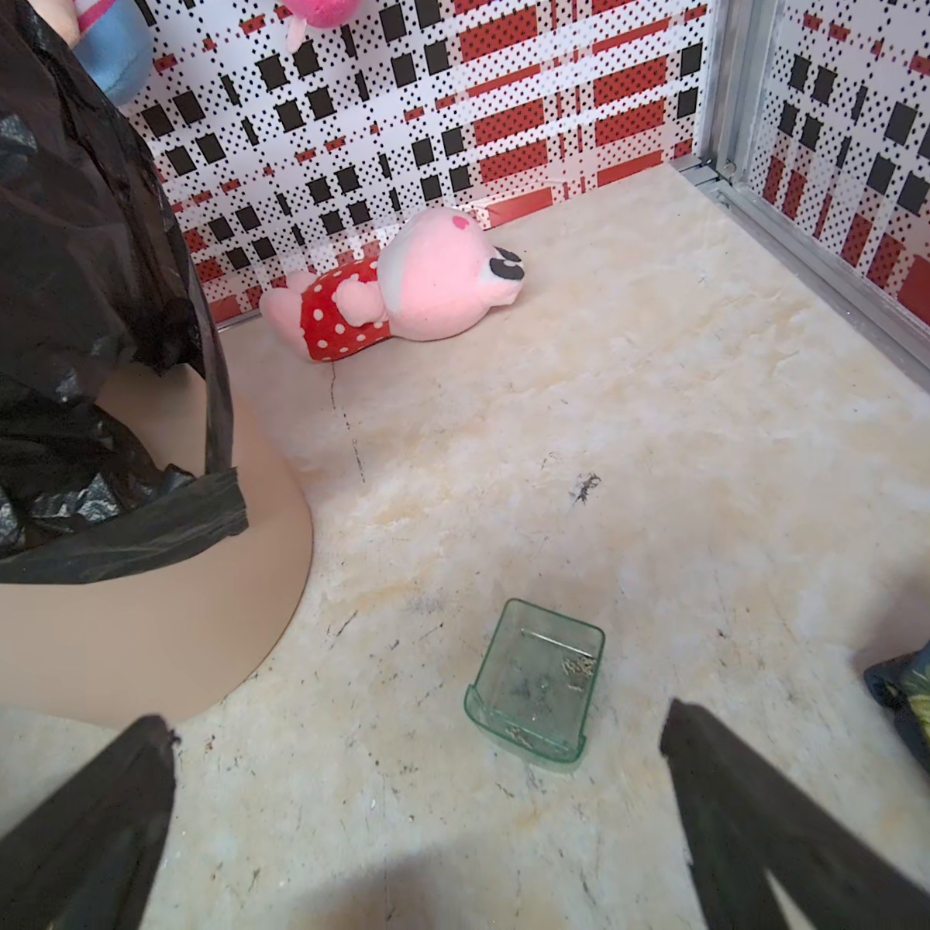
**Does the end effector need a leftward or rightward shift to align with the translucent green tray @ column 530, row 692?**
Going by the photo, right.

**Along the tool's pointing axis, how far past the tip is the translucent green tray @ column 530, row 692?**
It's 132 mm.

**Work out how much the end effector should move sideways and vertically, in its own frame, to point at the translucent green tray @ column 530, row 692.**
Shift 60 mm to the right and 138 mm down.

